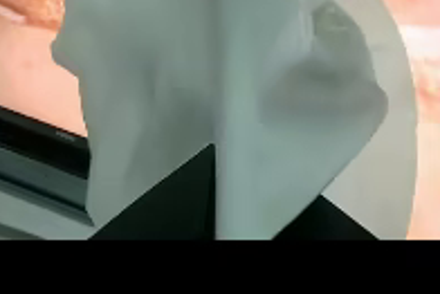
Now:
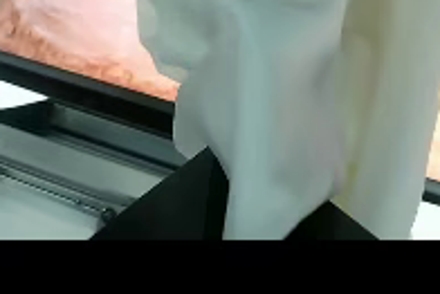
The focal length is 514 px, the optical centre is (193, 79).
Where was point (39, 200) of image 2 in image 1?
out of view
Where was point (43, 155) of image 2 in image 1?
out of view
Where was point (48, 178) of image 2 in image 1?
out of view
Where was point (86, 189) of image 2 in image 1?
out of view
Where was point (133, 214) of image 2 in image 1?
on the gripper
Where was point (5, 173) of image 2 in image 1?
out of view
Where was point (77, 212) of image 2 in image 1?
out of view
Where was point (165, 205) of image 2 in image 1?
on the gripper
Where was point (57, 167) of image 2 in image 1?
out of view
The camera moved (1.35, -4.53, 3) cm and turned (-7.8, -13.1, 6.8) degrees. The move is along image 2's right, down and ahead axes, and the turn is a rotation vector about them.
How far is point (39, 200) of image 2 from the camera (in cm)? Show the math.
Match in image 1: out of view, so can't triangulate
Depth ≈ 62.4 cm
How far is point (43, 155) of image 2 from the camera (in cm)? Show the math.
Match in image 1: out of view, so can't triangulate
Depth ≈ 63.8 cm
